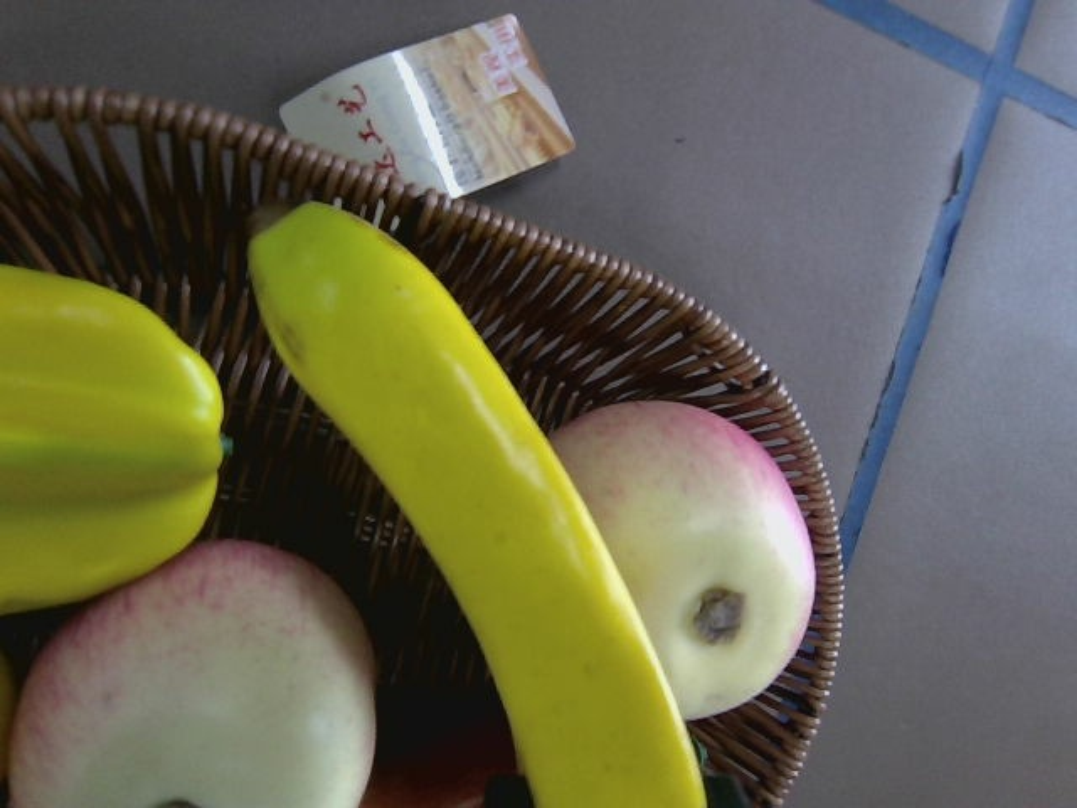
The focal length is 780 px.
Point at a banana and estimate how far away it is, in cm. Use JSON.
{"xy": [364, 327], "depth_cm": 12.7}
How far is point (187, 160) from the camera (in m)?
0.162
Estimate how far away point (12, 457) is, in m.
0.131
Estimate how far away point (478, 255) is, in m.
0.184
